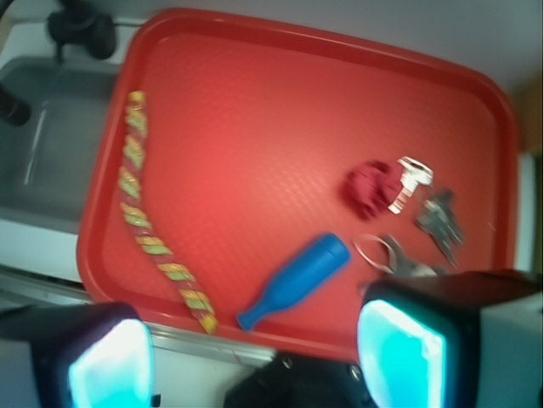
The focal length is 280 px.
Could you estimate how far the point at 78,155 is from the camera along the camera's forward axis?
267 millimetres

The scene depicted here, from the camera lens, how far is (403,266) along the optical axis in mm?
247

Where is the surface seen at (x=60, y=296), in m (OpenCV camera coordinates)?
(-0.177, 0.079, 0.239)

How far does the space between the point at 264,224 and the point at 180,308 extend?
0.10m

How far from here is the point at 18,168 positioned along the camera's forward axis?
0.27 metres

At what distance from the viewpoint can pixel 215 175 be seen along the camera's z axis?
25.5 cm

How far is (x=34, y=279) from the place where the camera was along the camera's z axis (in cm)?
24.8

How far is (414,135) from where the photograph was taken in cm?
26.5

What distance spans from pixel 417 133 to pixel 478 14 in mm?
115

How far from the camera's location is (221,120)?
0.26m

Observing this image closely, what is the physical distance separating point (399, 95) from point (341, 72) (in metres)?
0.06

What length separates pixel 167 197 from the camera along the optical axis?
0.828 ft

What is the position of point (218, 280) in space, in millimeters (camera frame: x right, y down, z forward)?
(-36, 64, 247)

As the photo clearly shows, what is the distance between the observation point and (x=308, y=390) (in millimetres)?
222

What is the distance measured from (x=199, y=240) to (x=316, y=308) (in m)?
0.12

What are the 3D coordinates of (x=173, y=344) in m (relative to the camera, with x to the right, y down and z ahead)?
(-0.074, 0.119, 0.240)

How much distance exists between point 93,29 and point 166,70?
0.234ft

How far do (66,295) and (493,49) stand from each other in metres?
0.46
